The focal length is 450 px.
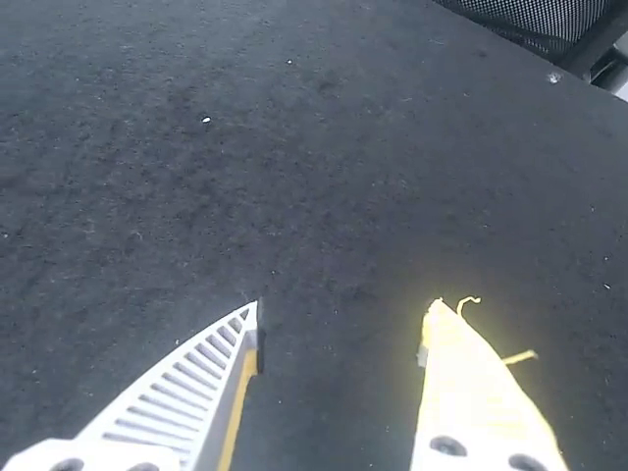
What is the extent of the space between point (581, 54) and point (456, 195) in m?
0.411

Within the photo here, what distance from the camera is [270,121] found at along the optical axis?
255 mm

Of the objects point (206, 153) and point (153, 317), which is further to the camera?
point (206, 153)

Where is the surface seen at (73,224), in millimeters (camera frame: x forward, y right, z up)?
(197, -101, 2)

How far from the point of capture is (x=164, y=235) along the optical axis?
0.668ft

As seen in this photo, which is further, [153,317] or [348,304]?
[348,304]

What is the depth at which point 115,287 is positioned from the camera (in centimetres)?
18.6

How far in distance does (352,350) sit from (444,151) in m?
0.145

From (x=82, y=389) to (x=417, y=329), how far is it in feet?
0.466

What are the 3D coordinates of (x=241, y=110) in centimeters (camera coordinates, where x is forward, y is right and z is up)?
(25.5, -3.5, 6.8)

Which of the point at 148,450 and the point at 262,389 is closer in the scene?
the point at 148,450

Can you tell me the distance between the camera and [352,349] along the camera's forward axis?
0.196 m

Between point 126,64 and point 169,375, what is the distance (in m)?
0.210

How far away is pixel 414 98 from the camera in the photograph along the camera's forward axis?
297 mm

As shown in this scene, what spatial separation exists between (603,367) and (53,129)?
0.297 m

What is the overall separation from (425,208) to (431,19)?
18.9 cm

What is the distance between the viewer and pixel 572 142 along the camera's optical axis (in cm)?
31.2

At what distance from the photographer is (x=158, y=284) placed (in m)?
0.191

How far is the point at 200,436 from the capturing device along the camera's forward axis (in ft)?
0.270

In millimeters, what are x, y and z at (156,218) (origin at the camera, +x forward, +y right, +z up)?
(207, -68, 5)

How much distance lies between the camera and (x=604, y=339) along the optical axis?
0.762 ft

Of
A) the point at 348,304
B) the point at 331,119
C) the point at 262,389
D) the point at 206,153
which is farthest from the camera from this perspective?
the point at 331,119

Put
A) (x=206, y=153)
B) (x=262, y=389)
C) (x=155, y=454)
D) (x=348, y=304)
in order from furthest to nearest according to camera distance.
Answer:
(x=206, y=153)
(x=348, y=304)
(x=262, y=389)
(x=155, y=454)
